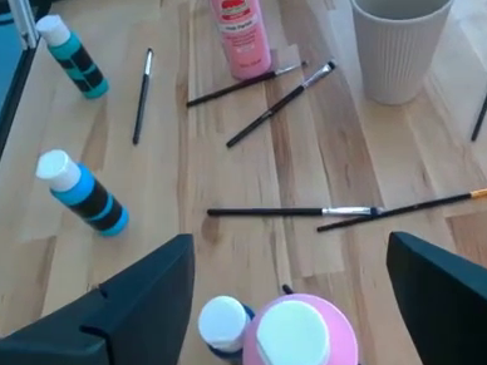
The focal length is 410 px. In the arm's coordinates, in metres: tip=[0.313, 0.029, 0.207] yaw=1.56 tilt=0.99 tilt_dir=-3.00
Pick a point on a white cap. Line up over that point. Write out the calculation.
White cap: at (293, 335)
Where the gripper would land: (322, 311)
Offset right in the picture ≈ -0.012 m
Offset up in the picture ≈ -0.008 m
Picture right, in the arm's axes = (cos(yaw), sin(yaw)) = (cos(1.56), sin(1.56)) = (0.011, 1.000)
Picture up, in the arm's axes = (-sin(yaw), cos(yaw)) = (-1.000, 0.011)
Move = offset right × picture right + offset up × picture up = -0.012 × (0.011, 1.000) + (-0.008) × (-1.000, 0.011) = (0.008, -0.012) m
Goal = tip + move = (0.313, 0.029) + (0.008, -0.012) = (0.321, 0.017) m
Length of the move = √(0.008² + (-0.012)²) = 0.014 m
Lined up before the move (within 0.02 m)? 0.014 < 0.02, so yes
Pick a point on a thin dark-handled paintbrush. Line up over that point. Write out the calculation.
Thin dark-handled paintbrush: at (482, 192)
Where the gripper would land: (322, 311)
Offset right in the picture ≈ 0.128 m
Offset up in the picture ≈ 0.138 m
Picture right, in the arm's axes = (cos(yaw), sin(yaw)) = (cos(1.56), sin(1.56)) = (0.011, 1.000)
Picture up, in the arm's axes = (-sin(yaw), cos(yaw)) = (-1.000, 0.011)
Move = offset right × picture right + offset up × picture up = 0.128 × (0.011, 1.000) + 0.138 × (-1.000, 0.011) = (-0.137, 0.130) m
Goal = tip + move = (0.313, 0.029) + (-0.137, 0.130) = (0.176, 0.159) m
Length of the move = √((-0.137)² + 0.130²) = 0.189 m
Lined up before the move (within 0.02 m)? 0.189 ≥ 0.02, so no
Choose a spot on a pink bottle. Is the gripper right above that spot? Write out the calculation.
Pink bottle: at (236, 19)
Where the gripper would land: (322, 311)
Offset right in the picture ≈ -0.063 m
Offset up in the picture ≈ 0.305 m
Picture right, in the arm's axes = (cos(yaw), sin(yaw)) = (cos(1.56), sin(1.56)) = (0.011, 1.000)
Picture up, in the arm's axes = (-sin(yaw), cos(yaw)) = (-1.000, 0.011)
Move = offset right × picture right + offset up × picture up = -0.063 × (0.011, 1.000) + 0.305 × (-1.000, 0.011) = (-0.306, -0.060) m
Goal = tip + move = (0.313, 0.029) + (-0.306, -0.060) = (0.007, -0.031) m
Length of the move = √((-0.306)² + (-0.060)²) = 0.312 m
Lined up (within 0.02 m)? 0.312 ≥ 0.02, so no
